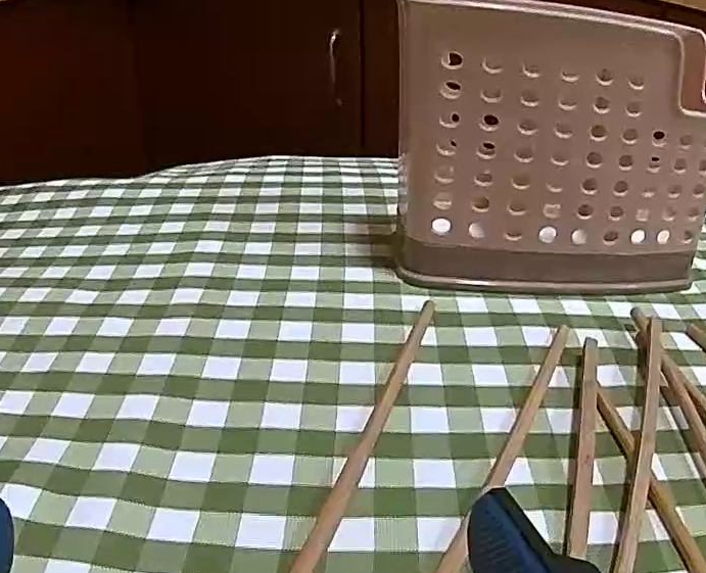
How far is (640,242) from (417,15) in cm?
17.0

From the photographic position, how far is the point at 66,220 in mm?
405

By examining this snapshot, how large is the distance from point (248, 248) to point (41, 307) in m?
0.125

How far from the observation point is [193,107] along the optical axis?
0.892 meters

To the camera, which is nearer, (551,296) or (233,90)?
(551,296)

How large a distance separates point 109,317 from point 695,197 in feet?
1.057

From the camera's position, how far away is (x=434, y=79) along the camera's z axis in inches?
11.03

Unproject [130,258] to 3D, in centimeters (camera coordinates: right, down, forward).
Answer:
(-12.9, -1.7, 35.3)

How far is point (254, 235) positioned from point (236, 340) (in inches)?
4.48

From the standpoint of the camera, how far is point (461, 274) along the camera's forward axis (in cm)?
33.2

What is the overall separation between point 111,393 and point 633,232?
0.277 m

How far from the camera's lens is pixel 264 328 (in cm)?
29.3

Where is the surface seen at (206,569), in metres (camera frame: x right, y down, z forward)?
(-0.043, 0.087, 0.176)

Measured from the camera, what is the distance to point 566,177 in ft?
0.987

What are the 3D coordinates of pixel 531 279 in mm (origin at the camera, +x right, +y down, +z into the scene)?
(97, -5, 331)

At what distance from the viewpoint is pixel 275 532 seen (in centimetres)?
19.1

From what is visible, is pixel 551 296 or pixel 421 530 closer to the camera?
pixel 421 530

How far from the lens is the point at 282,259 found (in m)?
0.356

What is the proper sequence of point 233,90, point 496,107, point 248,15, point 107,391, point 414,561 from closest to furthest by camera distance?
point 414,561, point 107,391, point 496,107, point 248,15, point 233,90

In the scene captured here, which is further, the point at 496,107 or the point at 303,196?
the point at 303,196

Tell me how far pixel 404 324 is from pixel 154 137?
0.764 m

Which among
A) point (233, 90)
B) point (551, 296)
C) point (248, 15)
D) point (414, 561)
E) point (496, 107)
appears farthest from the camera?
point (233, 90)

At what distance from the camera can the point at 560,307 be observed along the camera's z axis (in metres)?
0.321
